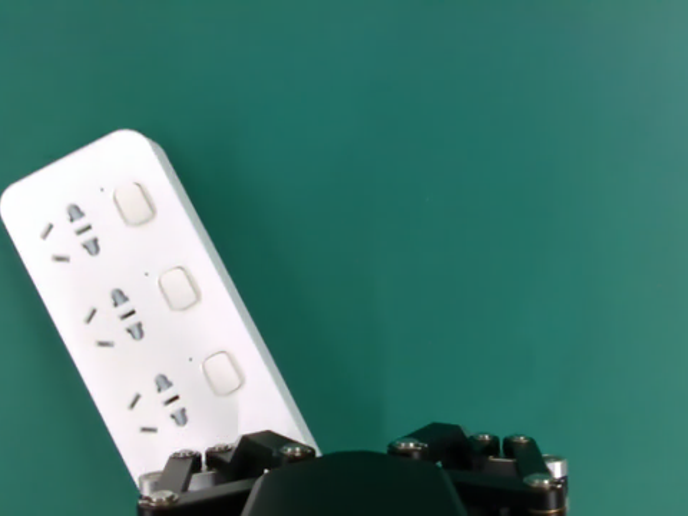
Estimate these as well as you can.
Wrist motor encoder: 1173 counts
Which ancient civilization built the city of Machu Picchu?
The Inca civilization built Machu Picchu.
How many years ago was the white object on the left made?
The photo can't show when it was made, so I can't tell.
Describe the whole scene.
A white power strip with three sets of sockets and three switches lies at an angle on a plain green surface. Black gripper parts with metal fasteners show along the bottom edge, covering the strip's lower end.
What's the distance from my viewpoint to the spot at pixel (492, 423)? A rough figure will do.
0.31 m
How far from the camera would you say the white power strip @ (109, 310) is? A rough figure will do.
0.29 m
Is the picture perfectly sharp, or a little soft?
The picture is a little soft, with fine details slightly blurred.
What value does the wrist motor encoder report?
1173 counts
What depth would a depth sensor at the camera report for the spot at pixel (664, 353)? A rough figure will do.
0.31 m
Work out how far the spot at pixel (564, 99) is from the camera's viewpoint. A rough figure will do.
0.32 m
